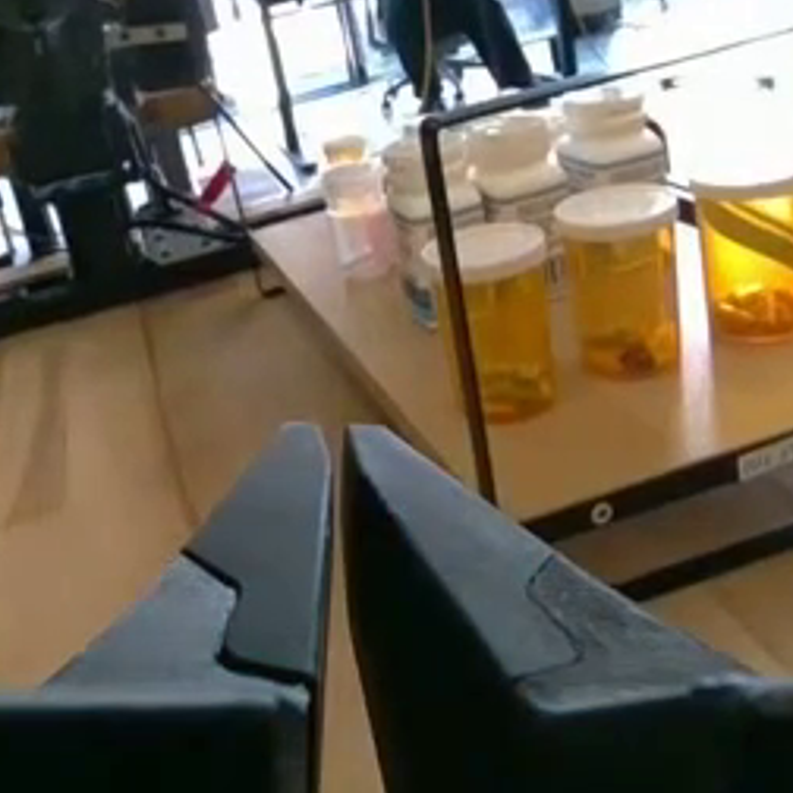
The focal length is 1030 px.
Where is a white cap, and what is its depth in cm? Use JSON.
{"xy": [615, 212], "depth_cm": 36.9}
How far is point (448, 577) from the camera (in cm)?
7.1
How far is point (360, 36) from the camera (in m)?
3.457
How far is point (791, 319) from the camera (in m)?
0.384
